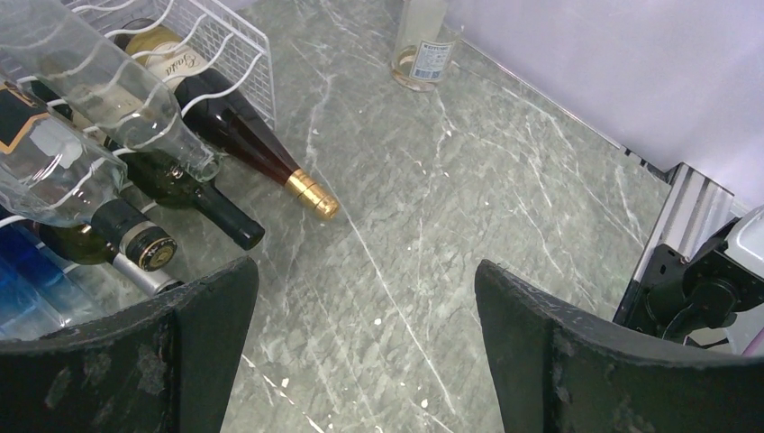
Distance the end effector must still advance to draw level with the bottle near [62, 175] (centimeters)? In the pointing direction, the distance still to close between the jaws and the bottle near [62, 175] is 10.5 centimeters.
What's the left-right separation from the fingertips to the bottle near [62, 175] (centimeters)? The left-right offset of the bottle near [62, 175] with respect to the end effector is 21.2 centimeters to the left.
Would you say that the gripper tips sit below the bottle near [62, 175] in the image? Yes.
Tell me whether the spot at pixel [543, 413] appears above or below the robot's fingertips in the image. The spot at pixel [543, 413] appears below the robot's fingertips in the image.
